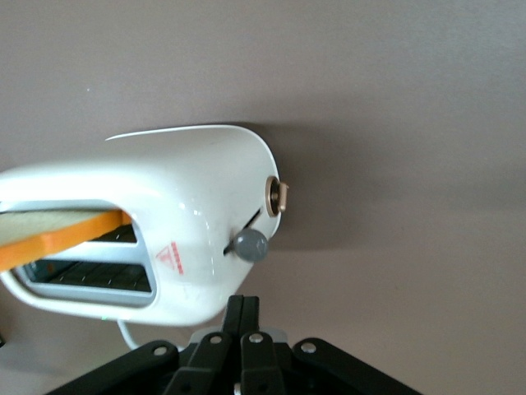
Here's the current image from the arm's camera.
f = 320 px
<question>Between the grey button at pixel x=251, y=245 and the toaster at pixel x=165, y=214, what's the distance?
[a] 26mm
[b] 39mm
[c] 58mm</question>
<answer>c</answer>
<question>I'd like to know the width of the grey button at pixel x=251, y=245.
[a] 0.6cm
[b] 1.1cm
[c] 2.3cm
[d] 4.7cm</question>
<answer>c</answer>
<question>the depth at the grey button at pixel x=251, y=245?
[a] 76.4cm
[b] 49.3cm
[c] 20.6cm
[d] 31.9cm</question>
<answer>c</answer>
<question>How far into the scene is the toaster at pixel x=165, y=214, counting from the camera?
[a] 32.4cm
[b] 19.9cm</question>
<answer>b</answer>
